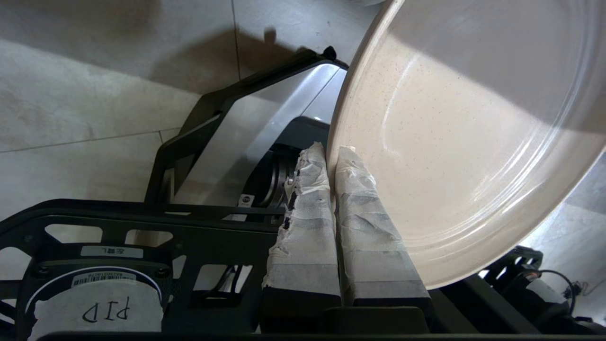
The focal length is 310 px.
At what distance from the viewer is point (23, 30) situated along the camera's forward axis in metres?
0.49

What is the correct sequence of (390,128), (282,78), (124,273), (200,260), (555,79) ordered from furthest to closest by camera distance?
(282,78) > (200,260) > (124,273) > (555,79) > (390,128)

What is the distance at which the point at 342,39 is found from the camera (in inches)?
27.61

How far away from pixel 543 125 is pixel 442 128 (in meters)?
0.08

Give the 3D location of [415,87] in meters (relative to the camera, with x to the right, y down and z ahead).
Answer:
(0.057, -0.044, 0.155)

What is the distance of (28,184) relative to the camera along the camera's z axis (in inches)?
23.60

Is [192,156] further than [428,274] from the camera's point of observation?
Yes

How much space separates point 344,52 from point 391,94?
24.50 inches

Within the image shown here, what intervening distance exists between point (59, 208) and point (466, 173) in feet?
0.95

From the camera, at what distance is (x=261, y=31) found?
627mm

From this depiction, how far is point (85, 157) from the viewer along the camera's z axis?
24.22 inches

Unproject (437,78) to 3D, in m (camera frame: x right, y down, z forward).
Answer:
(0.069, -0.049, 0.158)

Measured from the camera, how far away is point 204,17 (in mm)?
577

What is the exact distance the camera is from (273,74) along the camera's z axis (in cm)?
45.7

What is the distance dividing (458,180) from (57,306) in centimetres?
28.3

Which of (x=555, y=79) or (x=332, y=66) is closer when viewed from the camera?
(x=555, y=79)

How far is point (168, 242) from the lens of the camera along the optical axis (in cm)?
26.8

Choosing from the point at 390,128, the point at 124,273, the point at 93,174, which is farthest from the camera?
the point at 93,174

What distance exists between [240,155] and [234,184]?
0.05 m

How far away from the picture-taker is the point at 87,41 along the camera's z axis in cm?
52.7

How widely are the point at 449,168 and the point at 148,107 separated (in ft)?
1.97

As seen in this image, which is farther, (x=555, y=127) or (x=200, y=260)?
(x=200, y=260)

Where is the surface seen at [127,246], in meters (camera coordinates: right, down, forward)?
(-0.150, 0.061, 0.261)
